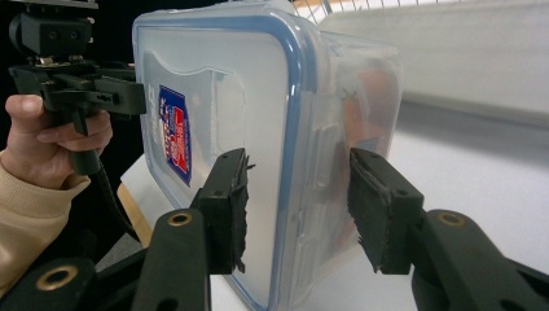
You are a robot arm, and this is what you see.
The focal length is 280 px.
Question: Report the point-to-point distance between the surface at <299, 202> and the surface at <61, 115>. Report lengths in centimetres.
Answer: The distance of the surface at <299, 202> from the surface at <61, 115> is about 26.1 centimeters.

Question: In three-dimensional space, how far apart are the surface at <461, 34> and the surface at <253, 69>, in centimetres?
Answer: Between the surface at <461, 34> and the surface at <253, 69>, the distance is 33.0 centimeters.

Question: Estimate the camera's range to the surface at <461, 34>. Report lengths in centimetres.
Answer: The camera sees the surface at <461, 34> at a depth of 31.8 centimeters.

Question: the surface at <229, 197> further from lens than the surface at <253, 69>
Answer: nope

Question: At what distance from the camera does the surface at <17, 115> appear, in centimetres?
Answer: From the lens, the surface at <17, 115> is about 22.8 centimeters away.

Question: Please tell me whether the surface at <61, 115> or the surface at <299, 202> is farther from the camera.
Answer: Given the surface at <61, 115> and the surface at <299, 202>, the farther one from the lens is the surface at <61, 115>.

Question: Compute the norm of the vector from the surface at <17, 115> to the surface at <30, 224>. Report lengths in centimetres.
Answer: The surface at <17, 115> and the surface at <30, 224> sit about 14.0 centimeters from each other.

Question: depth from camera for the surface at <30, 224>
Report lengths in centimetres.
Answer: The depth of the surface at <30, 224> is 30.1 centimeters.

